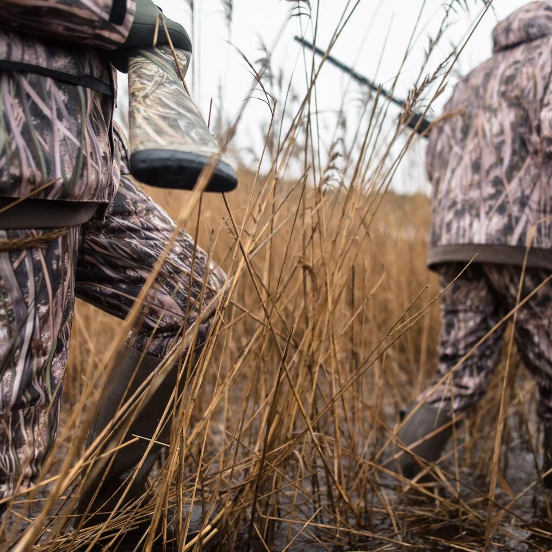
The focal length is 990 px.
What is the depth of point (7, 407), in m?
1.605
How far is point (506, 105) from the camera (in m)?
2.706
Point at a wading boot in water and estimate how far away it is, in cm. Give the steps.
Location: (418, 433)
Edges: (400, 472), (442, 407)
Span in pixels = sqrt((442 - 400)**2 + (472 - 407)**2) = 77 px
Real span ~ 23.2 cm
Distance = focal length * real span / span in pixels = 990 * 23.2 / 77 = 298.3 cm
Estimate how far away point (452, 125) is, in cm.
294.7
